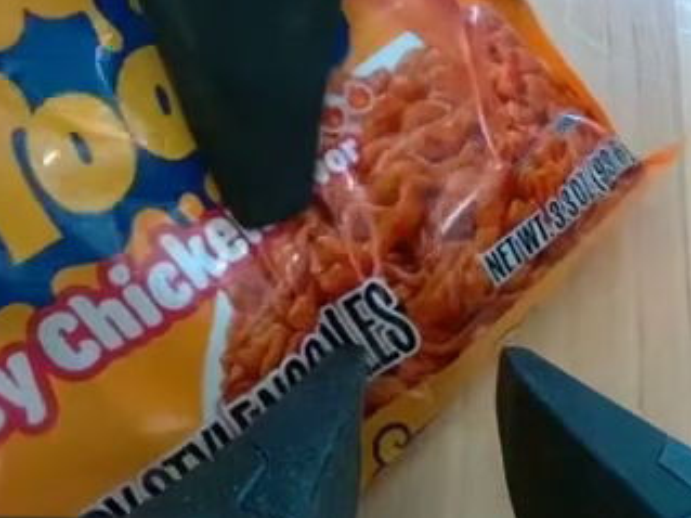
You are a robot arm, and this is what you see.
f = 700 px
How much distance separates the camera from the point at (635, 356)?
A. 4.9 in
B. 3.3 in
A

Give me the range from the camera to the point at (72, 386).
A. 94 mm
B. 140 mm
A

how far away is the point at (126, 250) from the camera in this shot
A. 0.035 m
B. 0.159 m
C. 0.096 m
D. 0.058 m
C

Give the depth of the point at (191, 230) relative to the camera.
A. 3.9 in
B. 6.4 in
A

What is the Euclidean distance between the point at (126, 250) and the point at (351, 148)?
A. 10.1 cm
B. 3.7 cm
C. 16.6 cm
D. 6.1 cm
B

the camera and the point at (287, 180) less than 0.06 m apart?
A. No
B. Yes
A

